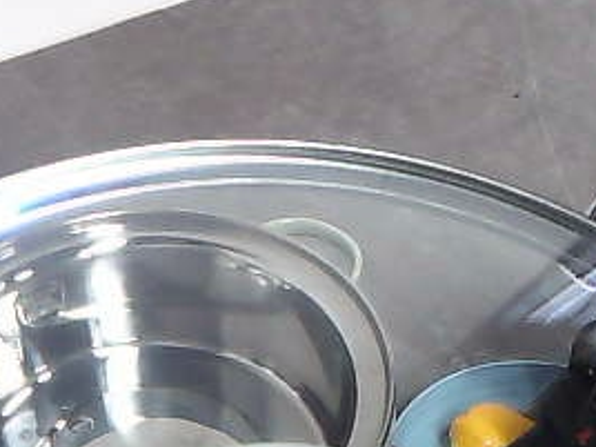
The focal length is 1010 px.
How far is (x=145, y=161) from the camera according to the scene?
0.743 feet

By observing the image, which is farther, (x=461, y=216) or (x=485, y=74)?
(x=485, y=74)

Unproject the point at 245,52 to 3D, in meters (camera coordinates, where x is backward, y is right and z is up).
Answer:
(-0.927, -0.047, 0.151)

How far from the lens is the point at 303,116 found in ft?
2.801

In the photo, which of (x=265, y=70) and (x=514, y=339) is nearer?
(x=514, y=339)

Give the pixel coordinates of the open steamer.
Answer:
[125,370]

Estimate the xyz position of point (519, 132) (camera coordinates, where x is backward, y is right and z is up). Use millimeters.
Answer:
(-844, 181, 73)

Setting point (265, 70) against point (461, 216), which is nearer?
point (461, 216)

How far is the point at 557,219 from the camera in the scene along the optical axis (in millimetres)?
232

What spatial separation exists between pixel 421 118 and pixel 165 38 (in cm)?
25.1

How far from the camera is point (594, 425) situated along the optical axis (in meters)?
0.483

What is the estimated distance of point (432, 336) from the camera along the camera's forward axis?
0.593 m

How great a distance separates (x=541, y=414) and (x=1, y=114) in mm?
523

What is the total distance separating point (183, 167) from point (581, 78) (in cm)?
73.3

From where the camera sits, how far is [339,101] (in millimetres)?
872

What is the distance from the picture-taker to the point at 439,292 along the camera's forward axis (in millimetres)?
566

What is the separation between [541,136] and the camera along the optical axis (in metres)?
0.839
